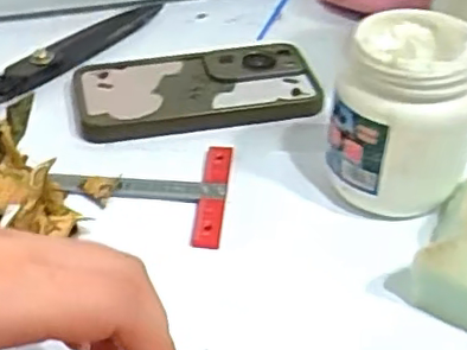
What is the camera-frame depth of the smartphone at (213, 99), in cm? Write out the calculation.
Opposite edges: (71, 105), (315, 75)
True size across the line of sight ≈ 16.7 cm
Size in pixels = √((315 − 71)² + (105 − 75)²) = 246 px
Focal length ≈ 730 px
Distance from the camera = focal length × true size / size in pixels = 730 × 16.7 / 246 = 49.6 cm
